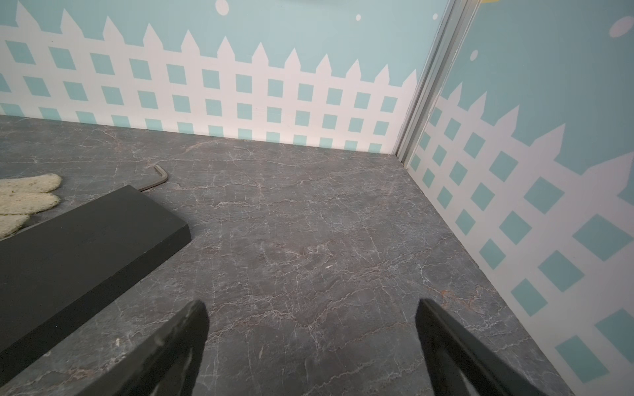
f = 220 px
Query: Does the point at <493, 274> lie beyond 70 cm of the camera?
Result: No
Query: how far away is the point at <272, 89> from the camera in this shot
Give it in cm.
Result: 44.0 cm
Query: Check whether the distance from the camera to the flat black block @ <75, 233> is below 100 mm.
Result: No
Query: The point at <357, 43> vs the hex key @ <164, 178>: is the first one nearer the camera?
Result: No
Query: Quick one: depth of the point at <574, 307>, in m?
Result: 0.224 m
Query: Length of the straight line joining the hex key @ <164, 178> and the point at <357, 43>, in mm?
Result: 388 mm
